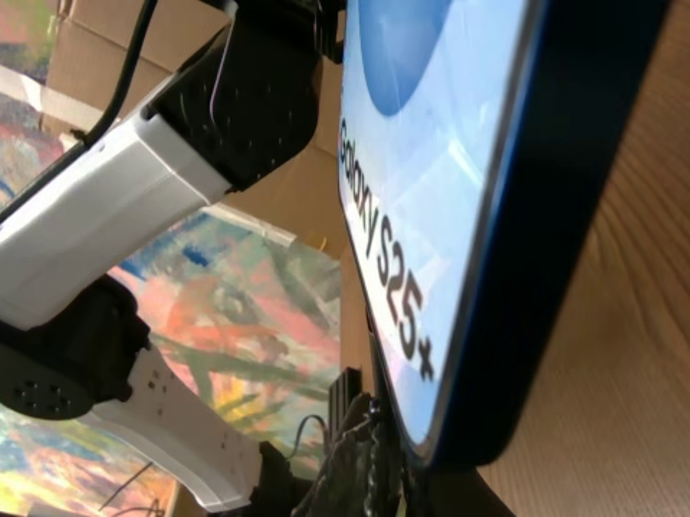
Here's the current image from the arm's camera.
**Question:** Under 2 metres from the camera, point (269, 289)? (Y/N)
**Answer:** Y.

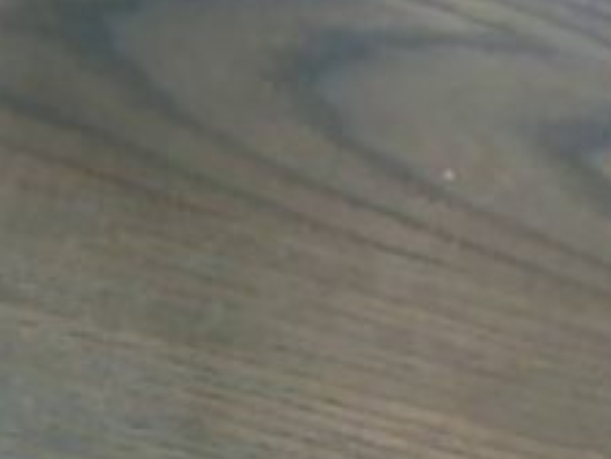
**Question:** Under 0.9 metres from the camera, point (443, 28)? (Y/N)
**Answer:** Y.

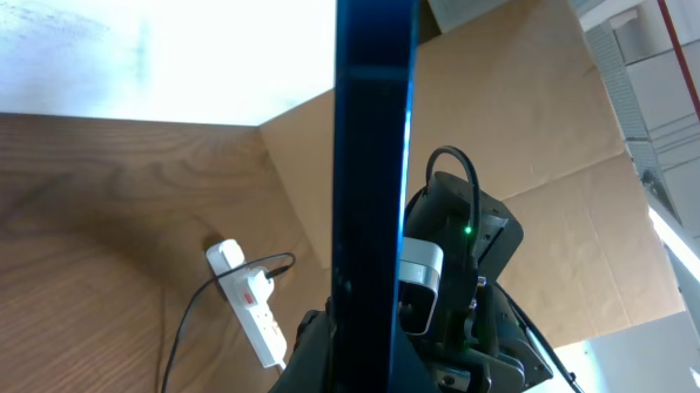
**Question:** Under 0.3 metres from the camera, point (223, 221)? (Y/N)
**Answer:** N.

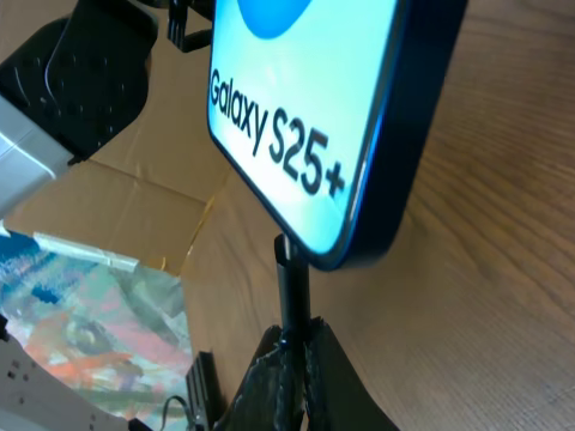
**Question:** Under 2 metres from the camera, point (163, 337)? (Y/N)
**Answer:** Y.

